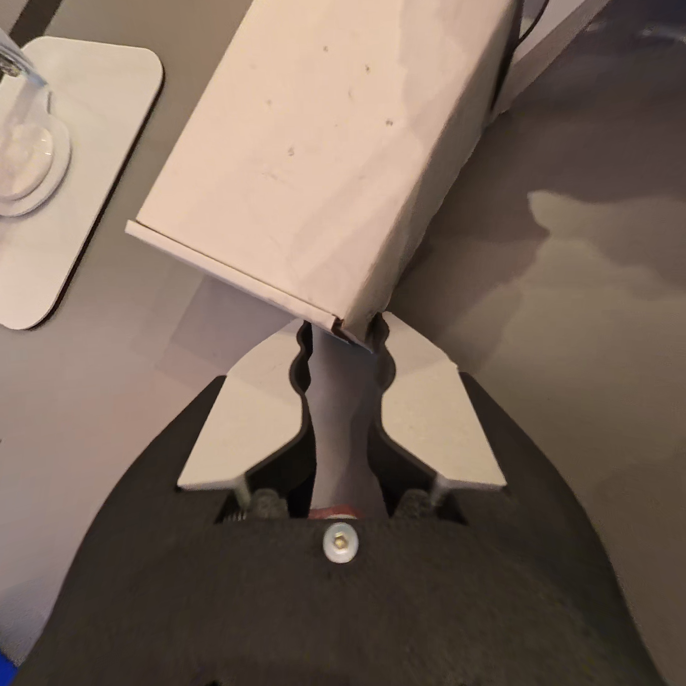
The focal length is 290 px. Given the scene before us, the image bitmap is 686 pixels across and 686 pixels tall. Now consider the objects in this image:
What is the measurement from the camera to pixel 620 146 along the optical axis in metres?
0.139

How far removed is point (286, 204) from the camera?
4.24 inches

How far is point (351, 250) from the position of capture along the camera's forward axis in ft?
0.333

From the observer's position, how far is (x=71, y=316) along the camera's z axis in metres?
0.196

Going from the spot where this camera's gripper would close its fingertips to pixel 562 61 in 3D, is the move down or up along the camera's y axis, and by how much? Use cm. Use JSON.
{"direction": "up", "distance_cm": 13.8}

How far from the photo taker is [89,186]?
0.206 meters

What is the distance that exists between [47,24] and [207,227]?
0.343 m

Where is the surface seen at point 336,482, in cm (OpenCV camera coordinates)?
(-0.3, 6.9, 14.3)

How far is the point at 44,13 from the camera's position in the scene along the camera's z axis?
10.11 inches

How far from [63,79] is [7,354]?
22.1cm

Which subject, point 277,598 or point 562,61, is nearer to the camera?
point 277,598

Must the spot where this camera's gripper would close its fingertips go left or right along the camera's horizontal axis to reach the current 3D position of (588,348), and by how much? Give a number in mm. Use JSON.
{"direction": "right", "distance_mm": 110}

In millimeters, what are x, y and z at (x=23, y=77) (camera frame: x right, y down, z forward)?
(-266, -221, 239)

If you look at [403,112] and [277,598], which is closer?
[277,598]

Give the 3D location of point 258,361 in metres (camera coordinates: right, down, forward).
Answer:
(-0.029, 0.006, 0.097)

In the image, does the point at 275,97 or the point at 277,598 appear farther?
the point at 275,97

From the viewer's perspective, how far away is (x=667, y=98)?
138mm

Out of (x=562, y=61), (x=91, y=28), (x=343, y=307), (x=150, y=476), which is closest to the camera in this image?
(x=150, y=476)

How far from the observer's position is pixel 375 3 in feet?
0.365

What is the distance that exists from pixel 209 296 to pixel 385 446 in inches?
5.88

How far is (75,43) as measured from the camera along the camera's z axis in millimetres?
235

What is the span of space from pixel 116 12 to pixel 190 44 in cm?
9.1

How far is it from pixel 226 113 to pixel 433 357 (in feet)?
0.417

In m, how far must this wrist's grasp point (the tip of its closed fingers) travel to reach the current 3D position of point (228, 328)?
0.072

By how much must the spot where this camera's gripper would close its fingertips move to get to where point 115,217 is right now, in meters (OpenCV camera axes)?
(-0.159, -0.077, 0.059)

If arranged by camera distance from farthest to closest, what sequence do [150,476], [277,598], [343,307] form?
[343,307]
[150,476]
[277,598]

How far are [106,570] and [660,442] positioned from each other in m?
0.184
